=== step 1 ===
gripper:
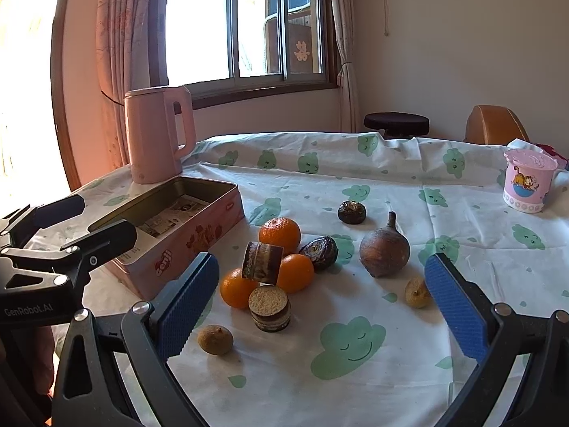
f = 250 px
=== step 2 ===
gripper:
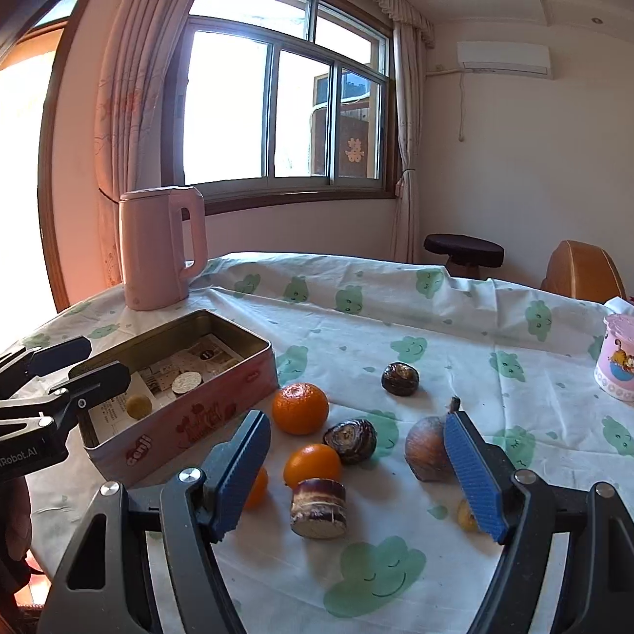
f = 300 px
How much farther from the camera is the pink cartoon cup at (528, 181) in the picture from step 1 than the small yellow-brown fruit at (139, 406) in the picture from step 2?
6.7 cm.
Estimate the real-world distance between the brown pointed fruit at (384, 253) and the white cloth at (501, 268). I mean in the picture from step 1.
14.5 cm.
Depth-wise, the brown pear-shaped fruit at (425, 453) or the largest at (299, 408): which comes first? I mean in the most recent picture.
The brown pear-shaped fruit.
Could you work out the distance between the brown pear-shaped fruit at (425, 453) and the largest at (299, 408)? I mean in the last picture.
10.0 cm.
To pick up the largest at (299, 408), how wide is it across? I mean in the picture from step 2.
4.6 cm.
